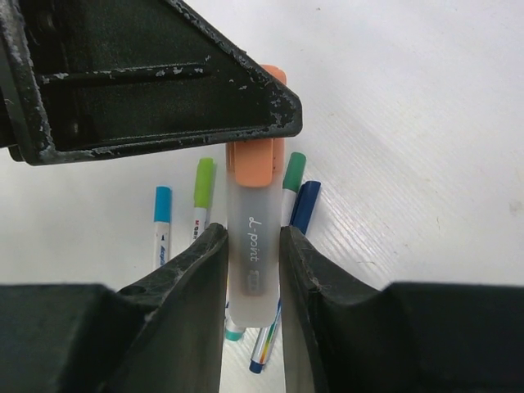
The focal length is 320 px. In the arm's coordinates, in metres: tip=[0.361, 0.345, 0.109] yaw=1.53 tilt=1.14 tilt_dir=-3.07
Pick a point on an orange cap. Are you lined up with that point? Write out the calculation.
Orange cap: pixel (254, 160)
Where the gripper would land, going straight down: (254, 234)
Gap right in the image ~ 0.008 m
Gap up in the image ~ 0.024 m
Image right, in the arm's axes = (cos(yaw), sin(yaw)) = (cos(1.53), sin(1.53)) = (0.041, 0.999)
Image up, in the arm's axes = (-sin(yaw), cos(yaw)) = (-0.999, 0.041)
Move = gap right * image right + gap up * image up = 0.008 * (0.041, 0.999) + 0.024 * (-0.999, 0.041) = (-0.024, 0.009) m
Target = tip + move = (0.361, 0.345) + (-0.024, 0.009) = (0.337, 0.354) m
Length of the move = sqrt((-0.024)**2 + 0.009**2) = 0.026 m
Lined up (within 0.02 m)? 0.026 >= 0.02, so no
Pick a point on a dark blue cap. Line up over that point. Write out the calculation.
Dark blue cap: pixel (255, 368)
Where the gripper would land, going straight down: (254, 234)
Gap right in the image ~ -0.022 m
Gap up in the image ~ -0.080 m
Image right, in the arm's axes = (cos(yaw), sin(yaw)) = (cos(1.53), sin(1.53)) = (0.041, 0.999)
Image up, in the arm's axes = (-sin(yaw), cos(yaw)) = (-0.999, 0.041)
Move = gap right * image right + gap up * image up = -0.022 * (0.041, 0.999) + (-0.080) * (-0.999, 0.041) = (0.079, -0.025) m
Target = tip + move = (0.361, 0.345) + (0.079, -0.025) = (0.440, 0.320) m
Length of the move = sqrt(0.079**2 + (-0.025)**2) = 0.083 m
Lined up before the move (within 0.02 m)? 0.083 >= 0.02, so no
